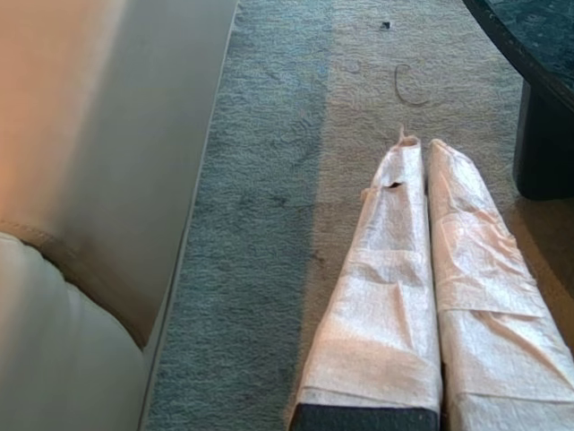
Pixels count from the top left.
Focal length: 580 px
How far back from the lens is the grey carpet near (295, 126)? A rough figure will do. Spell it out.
Ninety-one centimetres.

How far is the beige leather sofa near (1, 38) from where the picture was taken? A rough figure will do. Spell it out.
Forty-four centimetres.

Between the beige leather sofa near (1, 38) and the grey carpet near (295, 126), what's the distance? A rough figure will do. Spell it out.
Fifty-two centimetres.

